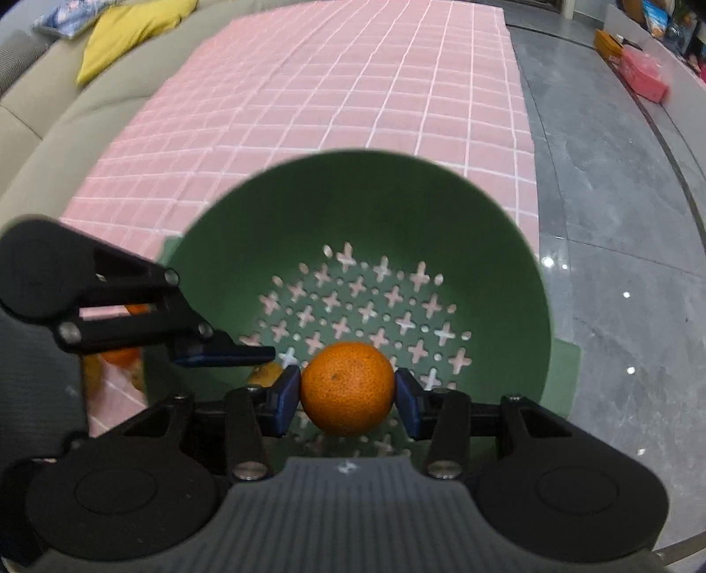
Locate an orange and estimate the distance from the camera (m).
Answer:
(347, 378), 0.118 m

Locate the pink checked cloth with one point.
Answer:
(308, 88)

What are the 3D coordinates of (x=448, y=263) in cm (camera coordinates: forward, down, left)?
(19.0, -2.0, -5.9)

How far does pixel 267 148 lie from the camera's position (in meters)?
0.310

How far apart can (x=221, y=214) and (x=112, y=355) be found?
0.147 metres

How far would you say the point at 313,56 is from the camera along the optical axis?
1.308 ft

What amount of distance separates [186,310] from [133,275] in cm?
2.5

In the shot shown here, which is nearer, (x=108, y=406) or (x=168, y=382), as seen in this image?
(x=168, y=382)

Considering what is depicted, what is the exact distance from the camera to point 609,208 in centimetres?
67.1

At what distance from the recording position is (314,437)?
0.190 meters

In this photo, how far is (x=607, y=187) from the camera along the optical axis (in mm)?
698

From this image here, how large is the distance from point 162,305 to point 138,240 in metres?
0.238

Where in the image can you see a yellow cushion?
(128,31)

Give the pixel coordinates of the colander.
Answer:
(353, 198)

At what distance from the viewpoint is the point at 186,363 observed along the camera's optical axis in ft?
0.376

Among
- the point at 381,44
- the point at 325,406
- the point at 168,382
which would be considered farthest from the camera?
the point at 381,44

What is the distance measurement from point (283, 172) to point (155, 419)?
150 millimetres

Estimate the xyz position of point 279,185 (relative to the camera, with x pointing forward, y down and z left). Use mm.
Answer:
(185, -66, 41)

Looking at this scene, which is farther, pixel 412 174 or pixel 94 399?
pixel 94 399

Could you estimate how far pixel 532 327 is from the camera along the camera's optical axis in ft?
0.443

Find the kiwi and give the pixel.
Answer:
(264,375)

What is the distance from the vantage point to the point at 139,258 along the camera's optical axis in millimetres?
106
